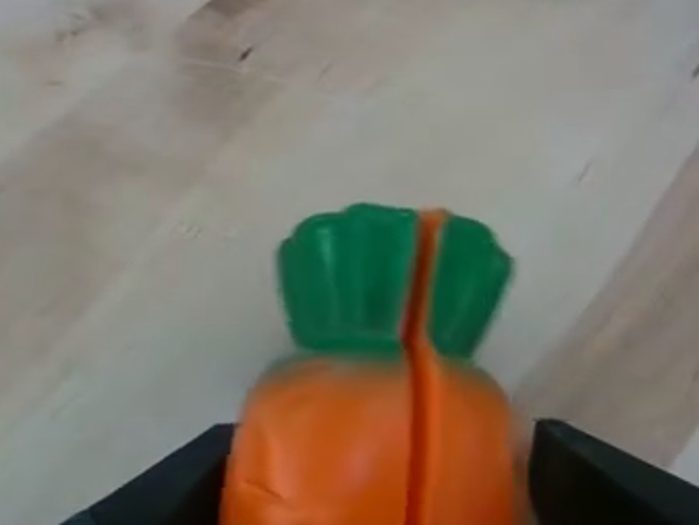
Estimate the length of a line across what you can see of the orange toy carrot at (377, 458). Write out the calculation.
Physical size ≈ 3.3 cm
Edges: (232, 450), (511, 467)
Apparent size = √((511 − 232)² + (467 − 450)²) = 280 px
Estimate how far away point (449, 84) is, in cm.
13.4
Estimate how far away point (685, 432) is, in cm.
11.0
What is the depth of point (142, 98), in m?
0.132
